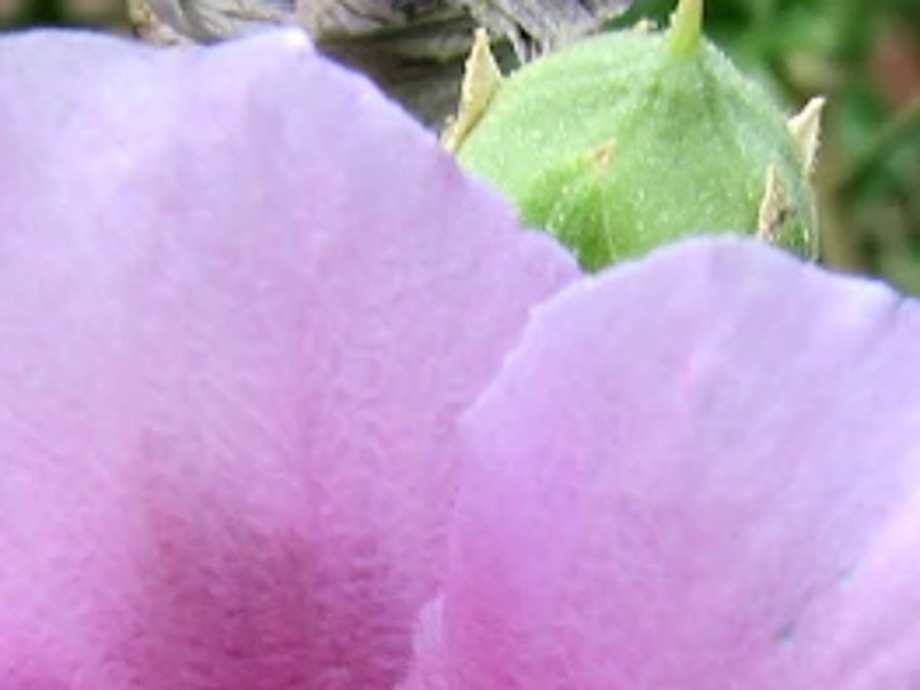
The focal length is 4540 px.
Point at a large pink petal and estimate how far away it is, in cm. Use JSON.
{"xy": [124, 457], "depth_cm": 18.6}
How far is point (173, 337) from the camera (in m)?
0.183
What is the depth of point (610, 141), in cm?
19.3
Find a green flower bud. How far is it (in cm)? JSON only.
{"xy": [641, 141], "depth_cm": 19.3}
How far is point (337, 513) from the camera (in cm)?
18.9
